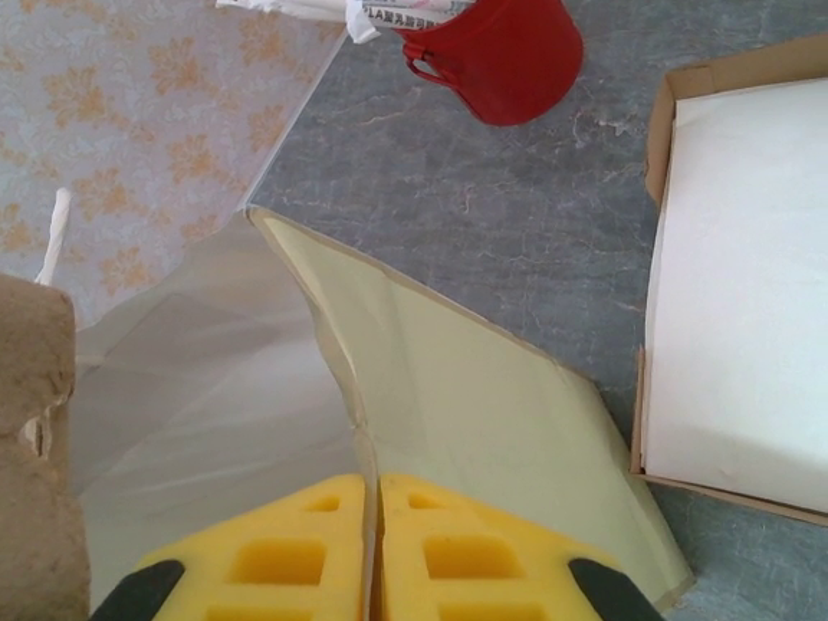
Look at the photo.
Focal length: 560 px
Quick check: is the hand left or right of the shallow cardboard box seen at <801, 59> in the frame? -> left
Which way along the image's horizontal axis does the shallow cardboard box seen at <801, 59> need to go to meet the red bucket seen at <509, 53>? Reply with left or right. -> left
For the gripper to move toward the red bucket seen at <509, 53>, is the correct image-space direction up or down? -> up
